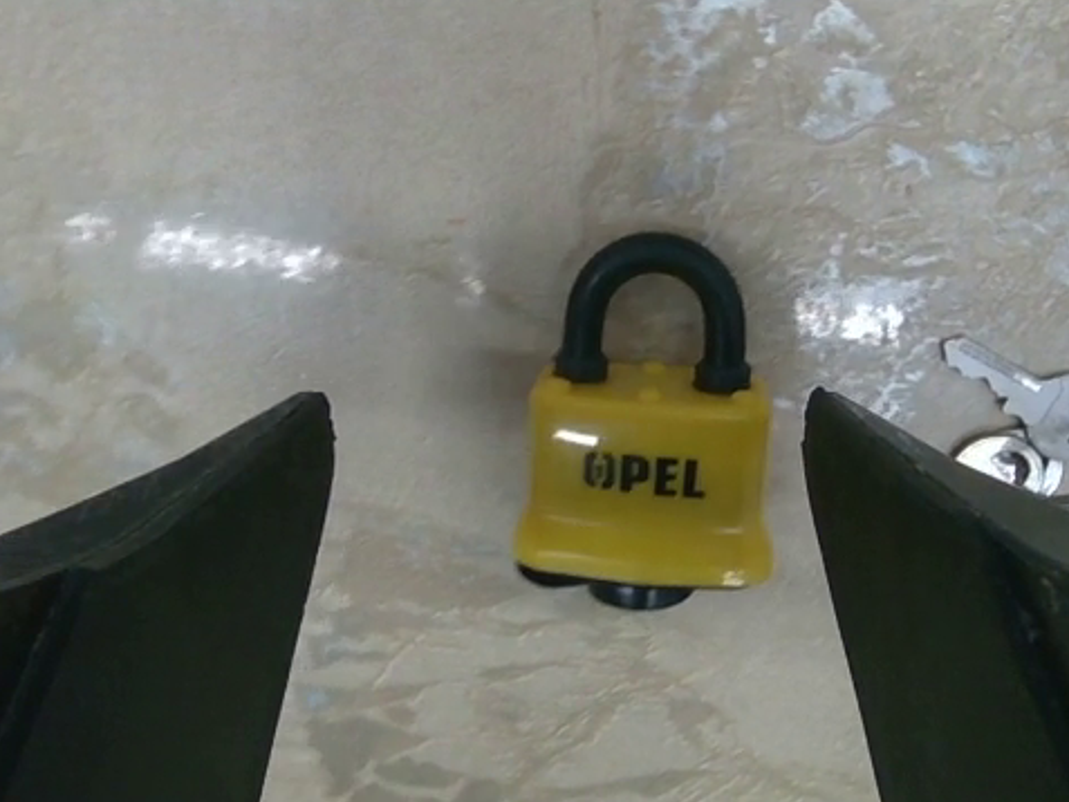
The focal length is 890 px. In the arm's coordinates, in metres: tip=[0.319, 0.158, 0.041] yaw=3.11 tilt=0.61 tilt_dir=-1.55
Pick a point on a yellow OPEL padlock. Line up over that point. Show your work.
Yellow OPEL padlock: pixel (651, 451)
Going straight down, the gripper lands at: (570, 391)
Error right in the image: about 0.014 m
Error up in the image: about -0.010 m
Image right, in the arm's axes = (cos(yaw), sin(yaw)) = (cos(3.11), sin(3.11)) = (-1.000, 0.032)
Image up, in the arm's axes = (-sin(yaw), cos(yaw)) = (-0.032, -1.000)
Move = error right * image right + error up * image up = 0.014 * (-1.000, 0.032) + (-0.010) * (-0.032, -1.000) = (-0.014, 0.010) m
New position = tip + move = (0.319, 0.158) + (-0.014, 0.010) = (0.305, 0.168) m
Length of the move = sqrt((-0.014)^2 + 0.010^2) = 0.017 m
Already lined up (within 0.02 m)? 0.017 < 0.02, so yes
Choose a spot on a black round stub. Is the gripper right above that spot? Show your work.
Black round stub: pixel (635, 597)
Going straight down, the gripper lands at: (570, 391)
Error right in the image: about 0.012 m
Error up in the image: about -0.039 m
Image right, in the arm's axes = (cos(yaw), sin(yaw)) = (cos(3.11), sin(3.11)) = (-1.000, 0.032)
Image up, in the arm's axes = (-sin(yaw), cos(yaw)) = (-0.032, -1.000)
Move = error right * image right + error up * image up = 0.012 * (-1.000, 0.032) + (-0.039) * (-0.032, -1.000) = (-0.011, 0.039) m
New position = tip + move = (0.319, 0.158) + (-0.011, 0.039) = (0.308, 0.197) m
Length of the move = sqrt((-0.011)^2 + 0.039^2) = 0.041 m
Lined up (within 0.02 m)? 0.041 >= 0.02, so no
